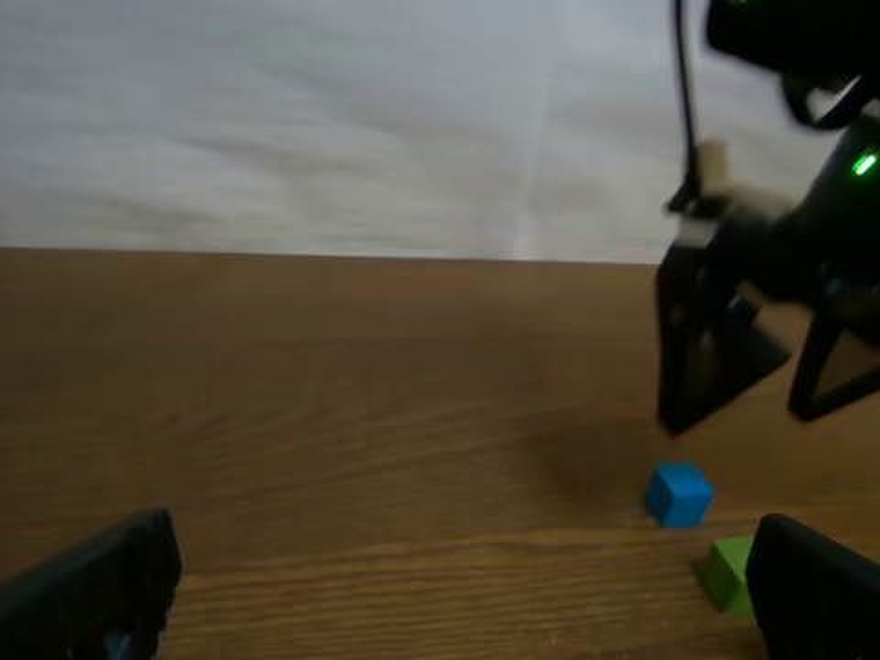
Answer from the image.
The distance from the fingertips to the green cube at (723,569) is twenty-seven centimetres.
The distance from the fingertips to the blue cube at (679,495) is twenty-nine centimetres.
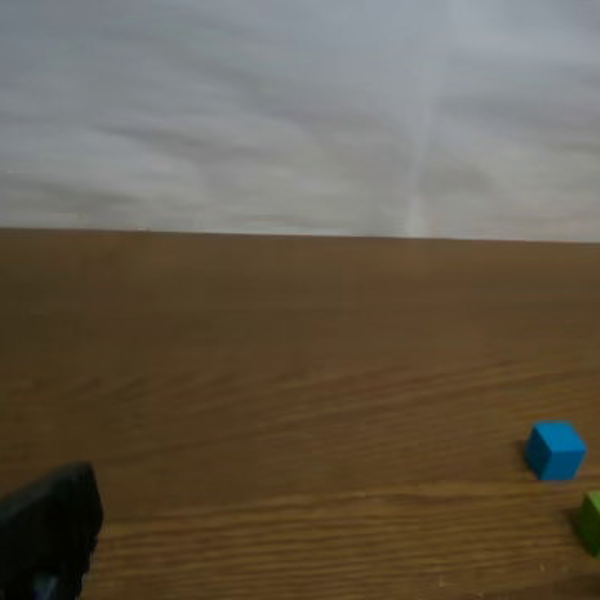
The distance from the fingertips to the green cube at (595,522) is twenty-seven centimetres.
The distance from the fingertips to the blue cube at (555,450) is twenty-nine centimetres.
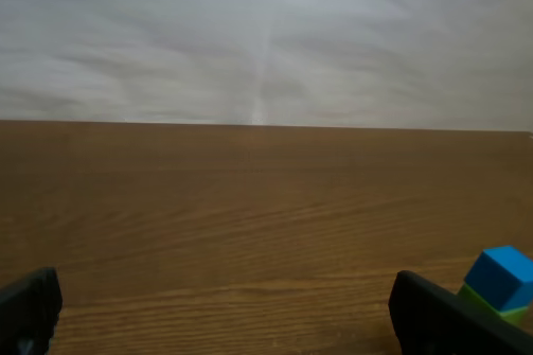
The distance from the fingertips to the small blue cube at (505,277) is twenty-eight centimetres.
